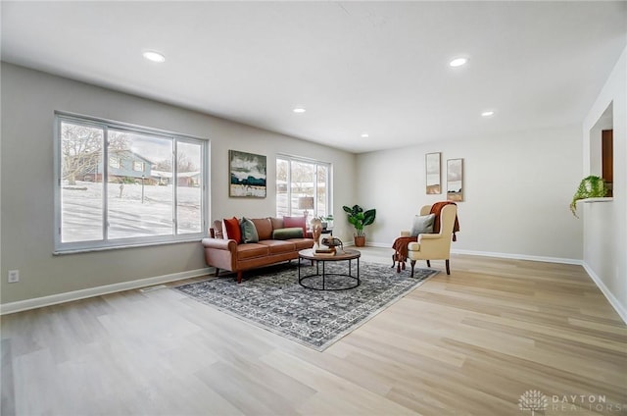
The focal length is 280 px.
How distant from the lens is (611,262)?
3.12 metres

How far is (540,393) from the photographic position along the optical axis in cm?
159

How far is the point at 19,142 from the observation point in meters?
2.94

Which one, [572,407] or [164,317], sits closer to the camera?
[572,407]

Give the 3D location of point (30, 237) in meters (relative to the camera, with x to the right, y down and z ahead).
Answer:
(-3.01, 0.32, 3.01)

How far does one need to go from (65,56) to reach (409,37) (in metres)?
3.32

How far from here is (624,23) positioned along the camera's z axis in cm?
229

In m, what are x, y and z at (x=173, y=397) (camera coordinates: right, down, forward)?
(-0.79, 1.07, 1.59)

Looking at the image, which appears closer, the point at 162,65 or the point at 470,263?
the point at 162,65

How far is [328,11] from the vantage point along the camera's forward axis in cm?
215

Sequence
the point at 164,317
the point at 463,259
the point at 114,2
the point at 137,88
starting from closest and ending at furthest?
the point at 114,2 < the point at 164,317 < the point at 137,88 < the point at 463,259

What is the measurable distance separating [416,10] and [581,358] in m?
2.75

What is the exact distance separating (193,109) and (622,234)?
5.37m

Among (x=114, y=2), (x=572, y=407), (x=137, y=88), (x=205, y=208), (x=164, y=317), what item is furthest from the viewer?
(x=205, y=208)

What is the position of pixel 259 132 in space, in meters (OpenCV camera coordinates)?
(-1.04, -1.44, 5.42)

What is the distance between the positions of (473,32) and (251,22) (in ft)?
6.13

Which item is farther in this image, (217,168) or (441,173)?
(441,173)

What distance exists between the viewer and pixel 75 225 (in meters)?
3.38

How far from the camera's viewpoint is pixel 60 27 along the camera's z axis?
2348 mm

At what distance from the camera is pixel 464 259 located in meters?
5.60

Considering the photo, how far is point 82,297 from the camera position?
10.8 feet

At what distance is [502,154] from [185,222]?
6.19 metres

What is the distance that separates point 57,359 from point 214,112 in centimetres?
358
